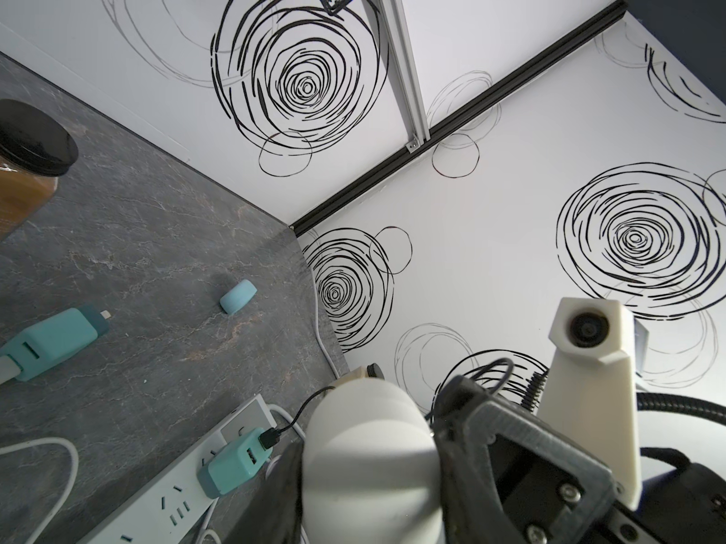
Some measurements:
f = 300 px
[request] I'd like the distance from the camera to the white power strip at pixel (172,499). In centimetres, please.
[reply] Roughly 23.2 cm.
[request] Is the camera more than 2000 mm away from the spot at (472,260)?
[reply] No.
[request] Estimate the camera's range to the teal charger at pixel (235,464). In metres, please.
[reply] Roughly 0.247 m.
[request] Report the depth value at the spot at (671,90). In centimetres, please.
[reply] Roughly 65.4 cm.
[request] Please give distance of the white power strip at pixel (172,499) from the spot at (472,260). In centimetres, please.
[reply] Roughly 66.7 cm.
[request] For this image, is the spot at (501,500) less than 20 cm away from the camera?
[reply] Yes.
